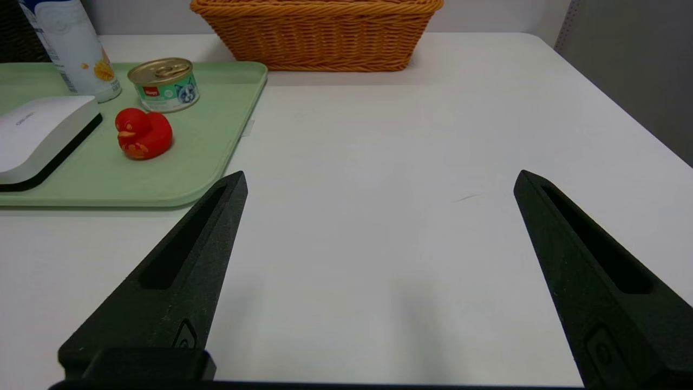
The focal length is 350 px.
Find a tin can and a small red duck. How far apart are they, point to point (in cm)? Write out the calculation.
Tin can: pixel (162, 77), depth ≈ 35.8 cm
Small red duck: pixel (145, 133), depth ≈ 29.9 cm
Offset across the image ≈ 7.0 cm
Depth offset = 35.8 − 29.9 = 5.9 cm
Total distance = √(offset across the image² + depth offset²) = √(7.0² + 5.9²) = 9.2 cm
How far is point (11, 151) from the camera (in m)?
0.27
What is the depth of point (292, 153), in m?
0.32
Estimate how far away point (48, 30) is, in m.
0.34
